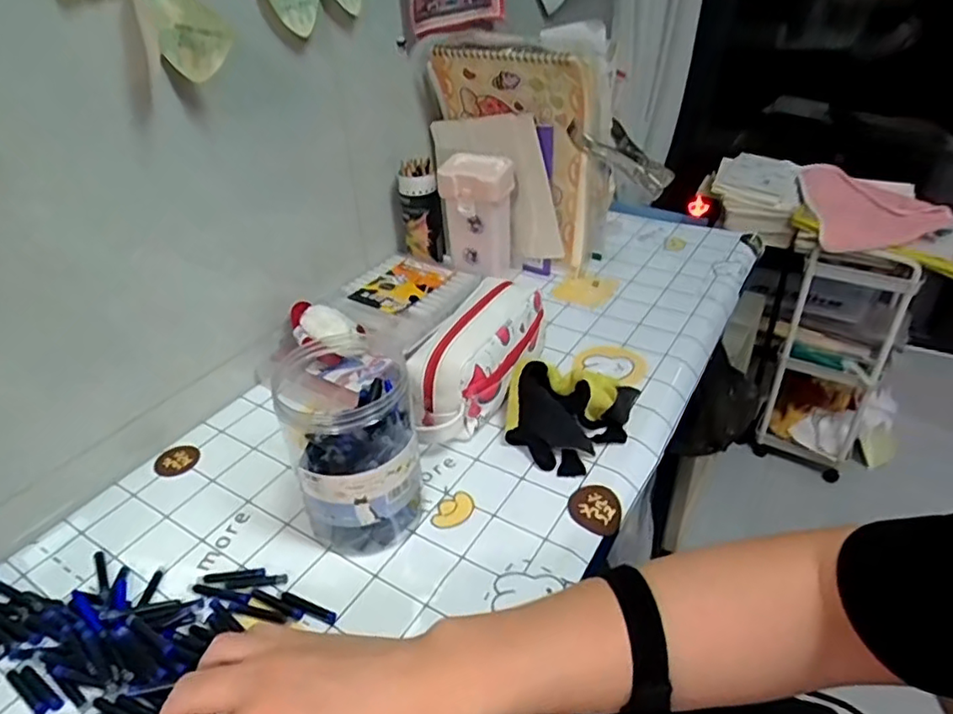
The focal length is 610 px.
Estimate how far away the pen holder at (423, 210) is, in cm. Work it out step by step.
Opposite edges: (414, 158), (431, 261)
Real size ≈ 13.4 cm
Apparent size = √((431 - 414)² + (261 - 158)²) = 104 px
Depth = focal length · real size / apparent size = 610 · 13.4 / 104 = 78.6 cm
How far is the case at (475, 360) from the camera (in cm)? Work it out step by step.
Opposite edges: (540, 292), (416, 423)
Real size ≈ 18.3 cm
Apparent size = √((540 - 416)² + (423 - 292)²) = 180 px
Depth = focal length · real size / apparent size = 610 · 18.3 / 180 = 62.0 cm
